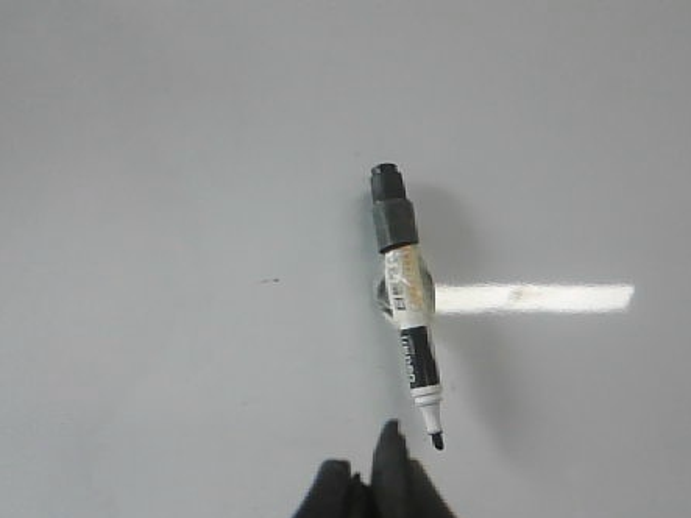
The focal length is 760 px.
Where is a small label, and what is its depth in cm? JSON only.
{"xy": [420, 359], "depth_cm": 35.6}
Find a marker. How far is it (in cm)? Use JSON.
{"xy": [406, 276], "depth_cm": 36.0}
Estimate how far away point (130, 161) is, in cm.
37.9
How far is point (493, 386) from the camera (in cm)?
38.7
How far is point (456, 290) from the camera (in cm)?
38.7
